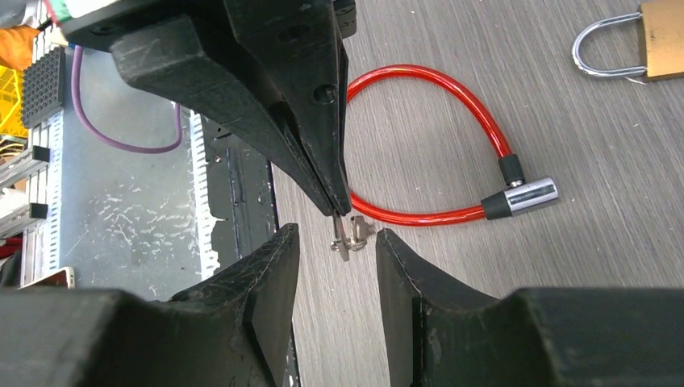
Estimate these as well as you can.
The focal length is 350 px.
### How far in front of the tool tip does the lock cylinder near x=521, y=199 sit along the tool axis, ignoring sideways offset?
105mm

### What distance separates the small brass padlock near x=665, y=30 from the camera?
277mm

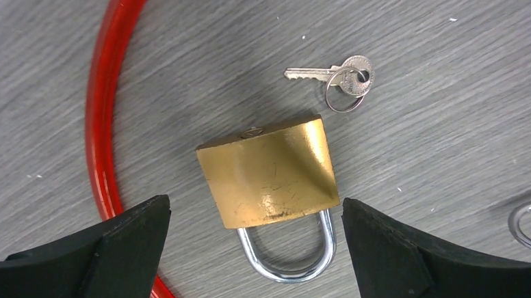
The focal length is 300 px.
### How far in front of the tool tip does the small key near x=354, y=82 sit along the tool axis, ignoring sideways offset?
45mm

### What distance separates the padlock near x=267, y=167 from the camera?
150mm

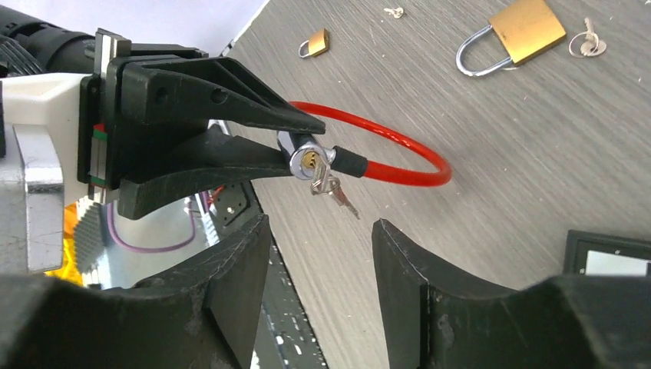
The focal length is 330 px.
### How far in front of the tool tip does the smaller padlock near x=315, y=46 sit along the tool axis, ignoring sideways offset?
415mm

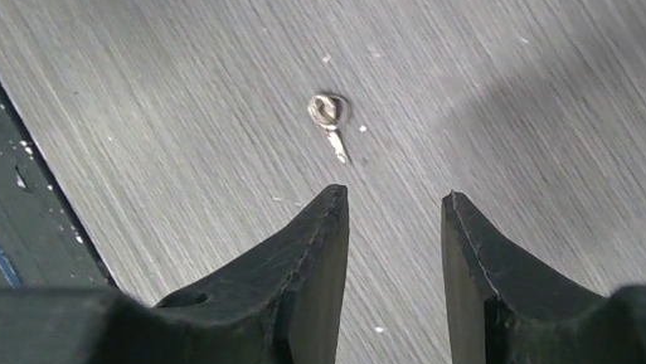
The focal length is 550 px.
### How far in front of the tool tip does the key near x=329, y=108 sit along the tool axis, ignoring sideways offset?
84mm

